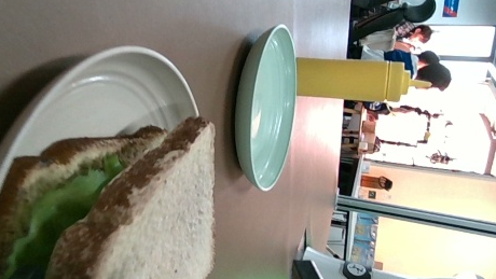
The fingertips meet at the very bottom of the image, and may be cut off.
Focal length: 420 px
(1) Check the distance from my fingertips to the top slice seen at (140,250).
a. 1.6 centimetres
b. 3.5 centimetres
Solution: a.
